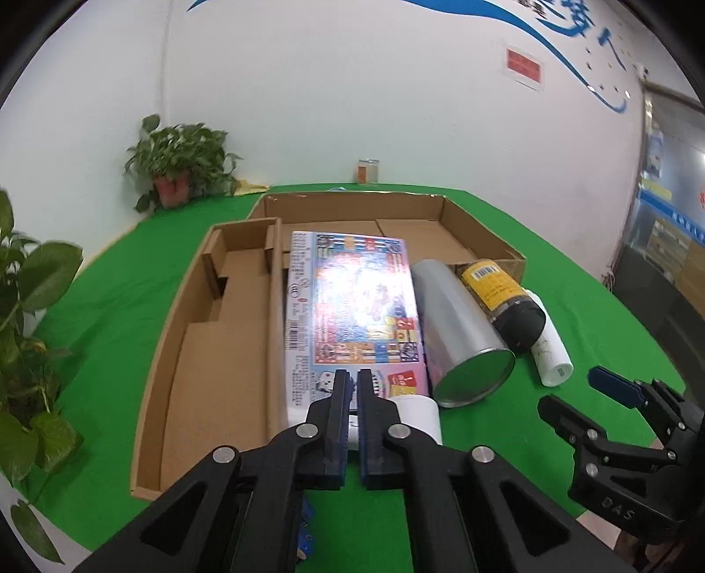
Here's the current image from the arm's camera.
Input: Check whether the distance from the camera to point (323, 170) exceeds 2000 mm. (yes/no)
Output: No.
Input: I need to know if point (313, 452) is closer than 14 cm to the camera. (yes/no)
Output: Yes.
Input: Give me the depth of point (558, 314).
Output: Approx. 39.0 cm.
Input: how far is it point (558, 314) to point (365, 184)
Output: Approx. 94.2 cm.
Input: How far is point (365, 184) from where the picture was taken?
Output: Approx. 109.3 cm.
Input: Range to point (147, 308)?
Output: Approx. 37.6 cm.
